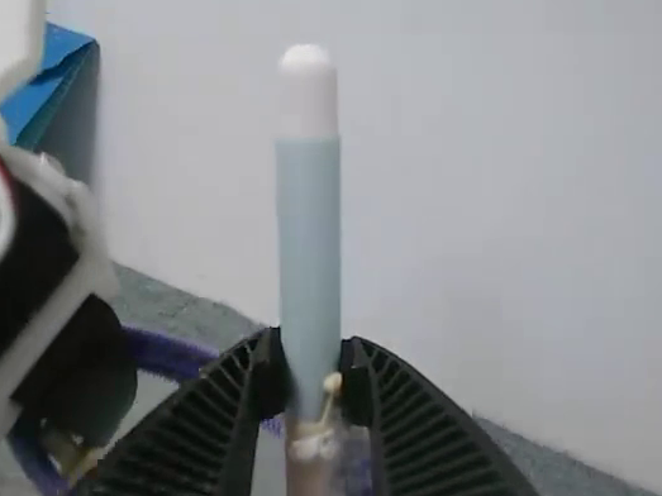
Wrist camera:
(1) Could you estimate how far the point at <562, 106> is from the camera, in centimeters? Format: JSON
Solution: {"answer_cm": 37.8}
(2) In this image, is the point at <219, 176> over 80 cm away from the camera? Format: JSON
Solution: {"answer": false}
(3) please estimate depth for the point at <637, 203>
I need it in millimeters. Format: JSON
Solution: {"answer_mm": 379}
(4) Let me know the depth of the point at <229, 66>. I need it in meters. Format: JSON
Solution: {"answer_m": 0.474}
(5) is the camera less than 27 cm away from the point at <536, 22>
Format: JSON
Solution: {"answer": false}
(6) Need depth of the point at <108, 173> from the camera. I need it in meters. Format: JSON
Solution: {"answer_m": 0.569}
